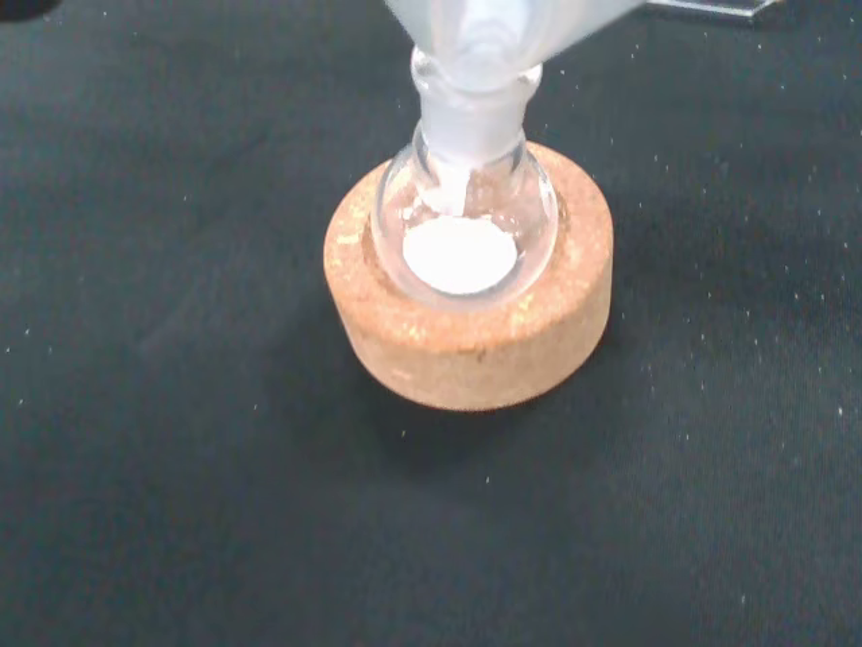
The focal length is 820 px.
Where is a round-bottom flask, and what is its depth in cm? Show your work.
Pixel: (465, 224)
Endpoints: (385, 173), (555, 198)
Size in the image = √((555 - 385)² + (198 - 173)²) = 172 px
Actual size ≈ 4.5 cm
Depth = focal length × actual size / size in the image = 820 × 4.5 / 172 = 21.5 cm
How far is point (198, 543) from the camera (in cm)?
21.2
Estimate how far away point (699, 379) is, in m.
0.221
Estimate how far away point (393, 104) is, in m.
0.307
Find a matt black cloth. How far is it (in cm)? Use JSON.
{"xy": [162, 511], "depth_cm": 21.8}
